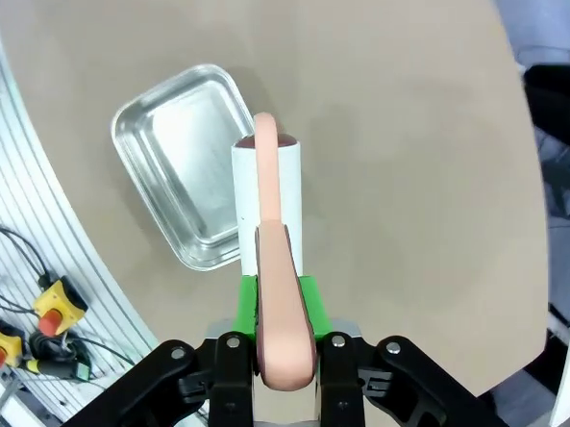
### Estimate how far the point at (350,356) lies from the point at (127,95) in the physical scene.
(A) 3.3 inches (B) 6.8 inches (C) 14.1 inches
(C) 14.1 inches

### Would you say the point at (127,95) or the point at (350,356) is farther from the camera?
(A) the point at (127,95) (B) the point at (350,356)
(A) the point at (127,95)

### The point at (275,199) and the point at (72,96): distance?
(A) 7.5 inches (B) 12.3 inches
(B) 12.3 inches

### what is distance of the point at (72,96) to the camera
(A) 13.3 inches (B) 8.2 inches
(A) 13.3 inches

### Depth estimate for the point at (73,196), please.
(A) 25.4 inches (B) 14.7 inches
(B) 14.7 inches

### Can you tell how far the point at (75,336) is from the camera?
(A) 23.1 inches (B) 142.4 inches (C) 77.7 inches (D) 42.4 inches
(A) 23.1 inches

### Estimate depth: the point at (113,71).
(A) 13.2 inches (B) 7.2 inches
(A) 13.2 inches

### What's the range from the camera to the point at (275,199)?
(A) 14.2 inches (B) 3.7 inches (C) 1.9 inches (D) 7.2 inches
(D) 7.2 inches

